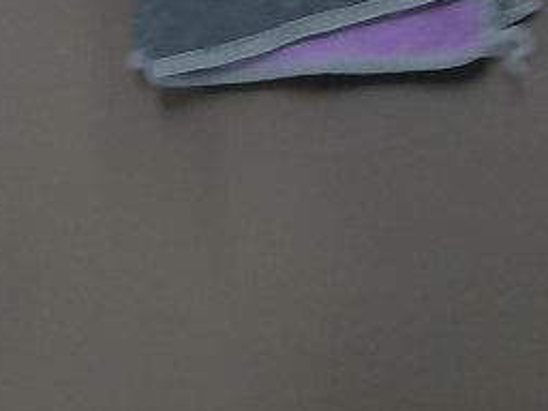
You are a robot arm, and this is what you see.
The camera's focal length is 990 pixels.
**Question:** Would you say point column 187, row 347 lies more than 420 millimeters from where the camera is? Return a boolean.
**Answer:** False

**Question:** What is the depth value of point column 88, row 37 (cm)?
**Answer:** 32.5 centimeters.

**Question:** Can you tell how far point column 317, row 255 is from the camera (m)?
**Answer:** 0.298 meters.

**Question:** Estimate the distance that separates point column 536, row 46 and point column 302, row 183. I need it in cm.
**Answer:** 8.0 centimeters.

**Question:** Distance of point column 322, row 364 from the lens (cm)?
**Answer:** 29.6 centimeters.

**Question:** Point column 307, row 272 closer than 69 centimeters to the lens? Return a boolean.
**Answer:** True

